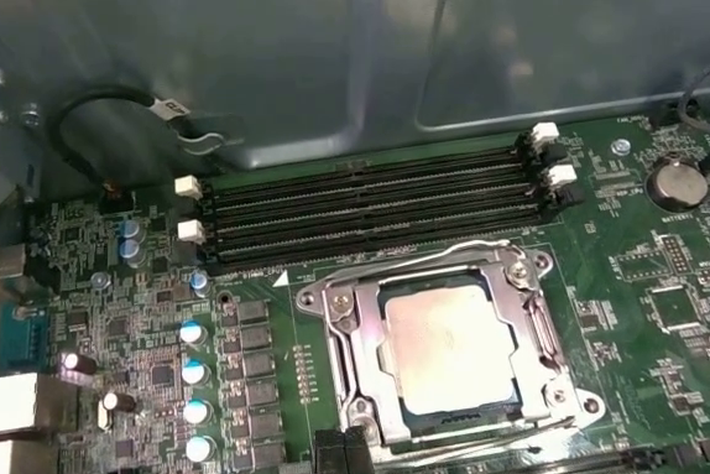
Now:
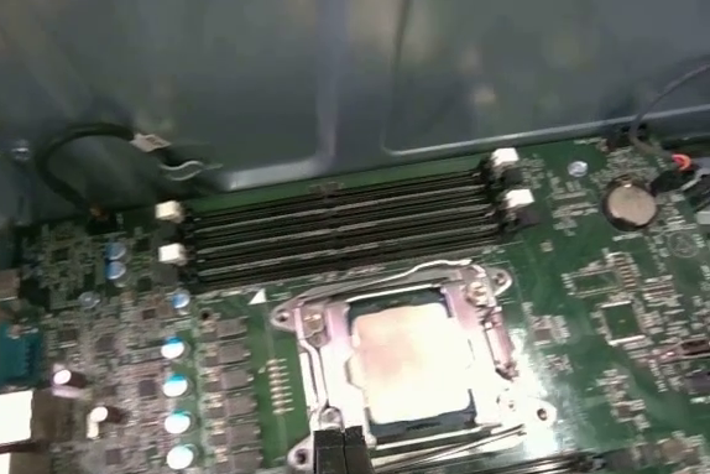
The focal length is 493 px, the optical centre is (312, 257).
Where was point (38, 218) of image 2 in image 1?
[48, 196]
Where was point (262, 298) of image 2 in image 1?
[286, 281]
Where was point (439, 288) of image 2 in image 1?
[477, 270]
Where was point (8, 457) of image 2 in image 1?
[9, 445]
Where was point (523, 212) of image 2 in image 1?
[567, 189]
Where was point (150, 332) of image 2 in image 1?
[165, 315]
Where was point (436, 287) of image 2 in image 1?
[473, 269]
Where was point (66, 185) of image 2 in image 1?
[78, 155]
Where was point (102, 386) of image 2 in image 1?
[113, 372]
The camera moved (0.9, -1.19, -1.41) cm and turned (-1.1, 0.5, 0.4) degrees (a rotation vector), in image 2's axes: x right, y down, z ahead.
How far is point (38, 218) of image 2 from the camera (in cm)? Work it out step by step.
Same point in image 1: (48, 196)
Lens distortion: small
With the camera's turn undone = (48, 196) rotated by (1.1, -0.5, -0.4) degrees = (41, 188)
Disparity in y = 188 - 218 = -30 px
Pixels from centre = 188 - 257 = -69 px
Depth = (focal length × move down - pixels from centre × move ahead) / disparity = (493 × (-1.19) - (-69) × (-1.41)) / (-30) = (-586.67 - 97.29) / (-30) = -683.96 / (-30) = 22.8 cm
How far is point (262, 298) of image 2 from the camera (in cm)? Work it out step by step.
Same point in image 1: (286, 281)
Lens distortion: small
With the camera's turn undone = (286, 281) rotated by (1.1, -0.5, -0.4) degrees = (282, 272)
Disparity in y = 272 - 298 = -26 px
Pixels from centre = 272 - 257 = 15 px
Depth = (focal length × move down - pixels from centre × move ahead) / disparity = (493 × (-1.19) - 15 × (-1.41)) / (-26) = (-586.67 - (-21.15)) / (-26) = -565.52 / (-26) = 21.8 cm
